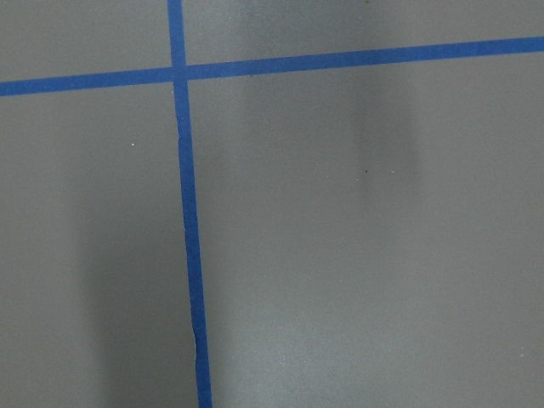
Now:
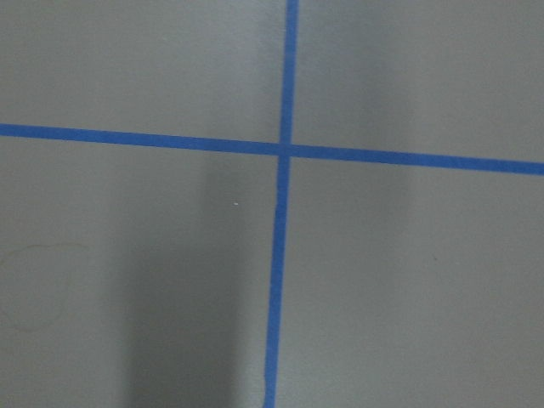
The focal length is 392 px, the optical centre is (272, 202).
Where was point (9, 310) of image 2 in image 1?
out of view
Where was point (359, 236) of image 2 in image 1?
[311, 180]
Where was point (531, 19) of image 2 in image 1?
out of view
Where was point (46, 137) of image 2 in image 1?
out of view
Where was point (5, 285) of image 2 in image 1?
out of view
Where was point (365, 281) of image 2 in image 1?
[321, 228]
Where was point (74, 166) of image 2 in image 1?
out of view
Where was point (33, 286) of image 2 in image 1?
out of view
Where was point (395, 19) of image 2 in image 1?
out of view
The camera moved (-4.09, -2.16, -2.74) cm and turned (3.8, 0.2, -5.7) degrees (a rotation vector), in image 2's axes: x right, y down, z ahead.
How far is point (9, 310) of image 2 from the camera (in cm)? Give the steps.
Match in image 1: out of view, so can't triangulate
Estimated depth ≈ 31.3 cm
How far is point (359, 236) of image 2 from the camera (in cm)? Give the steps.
Match in image 1: (311, 180)
Lens distortion: small
Without the rotation = (311, 180) rotated by (-3.8, -0.2, 5.7) degrees = (310, 210)
Parallax in x = 310 - 359 = -49 px
Pixels from centre = 310 - 272 = 38 px
Depth = (focal length * move right - pixels from centre * move ahead) / parallax = (392 * (-4.09) - 38 * (-2.74)) / (-49) = (-1603.28 - (-104.12)) / (-49) = -1499.16 / (-49) = 30.6 cm
